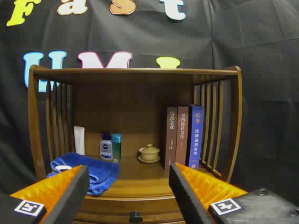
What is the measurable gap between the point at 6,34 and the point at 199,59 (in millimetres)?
1507

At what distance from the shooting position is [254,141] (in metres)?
0.885

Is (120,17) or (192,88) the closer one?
(192,88)

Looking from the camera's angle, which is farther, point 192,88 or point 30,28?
point 30,28

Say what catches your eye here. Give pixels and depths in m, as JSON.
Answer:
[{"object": "drawer", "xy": [134, 205], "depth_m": 0.403}, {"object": "wooden cabinet", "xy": [134, 135], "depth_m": 0.743}]

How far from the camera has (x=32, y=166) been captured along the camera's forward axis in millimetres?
996

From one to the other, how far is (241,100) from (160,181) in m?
0.356

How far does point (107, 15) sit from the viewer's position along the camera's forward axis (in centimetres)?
102.6

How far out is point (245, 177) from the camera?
2.977 ft

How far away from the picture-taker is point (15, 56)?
2.950ft

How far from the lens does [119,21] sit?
1.045m

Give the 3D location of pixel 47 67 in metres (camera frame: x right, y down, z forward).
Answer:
(-0.670, -0.328, 0.973)

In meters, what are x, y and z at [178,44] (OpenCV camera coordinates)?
(0.214, -0.538, 1.123)

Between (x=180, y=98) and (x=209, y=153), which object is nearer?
(x=209, y=153)

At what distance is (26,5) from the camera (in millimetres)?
872

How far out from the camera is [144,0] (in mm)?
1064

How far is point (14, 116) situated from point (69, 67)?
56.2 cm

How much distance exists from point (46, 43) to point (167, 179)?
1.180m
